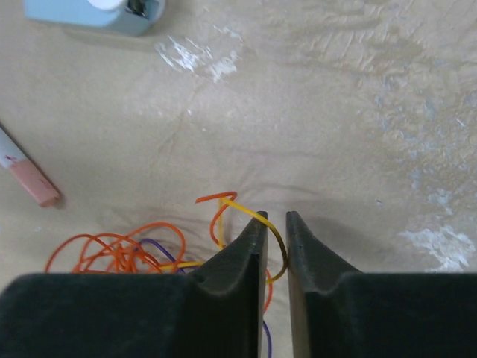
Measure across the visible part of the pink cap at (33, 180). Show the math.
Actual span ≈ 3.3 cm
Edges: (16, 162), (54, 204)
Span in pixels = sqrt((54 - 16)^2 + (204 - 162)^2) = 57 px
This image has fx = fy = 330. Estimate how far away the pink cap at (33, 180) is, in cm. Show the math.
Distance = focal length * actual span / span in pixels = 330 * 3.3 / 57 = 19.1 cm
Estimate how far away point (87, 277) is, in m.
0.034
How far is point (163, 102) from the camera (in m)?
0.171
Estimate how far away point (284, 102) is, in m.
0.156
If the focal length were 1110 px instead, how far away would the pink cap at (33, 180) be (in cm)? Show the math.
Distance = focal length * actual span / span in pixels = 1110 * 3.3 / 57 = 64.3 cm
